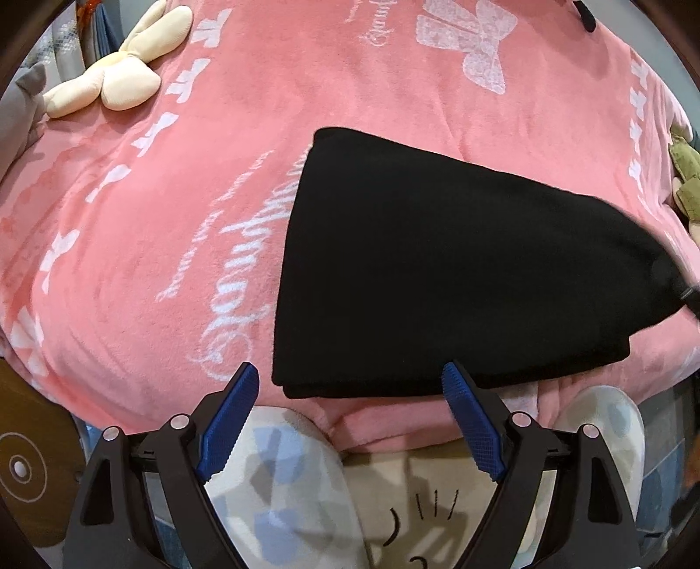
<question>what is the distance from camera to the spot at pixel (x=411, y=104) minus the distance to the spot at pixel (x=457, y=335)
Measure in centimetres.</question>
<answer>24.1</answer>
<question>Which one is closer to the lens, the spot at pixel (x=139, y=233) or the spot at pixel (x=261, y=342), in this image?</question>
<answer>spot at pixel (x=261, y=342)</answer>
<question>Can you tell how far the spot at pixel (x=522, y=318) is from the camera, in centimetres?</question>
<answer>14.1</answer>
<question>How far back from the lens is the spot at pixel (x=347, y=367), in centimetres?</question>
<answer>13.8</answer>
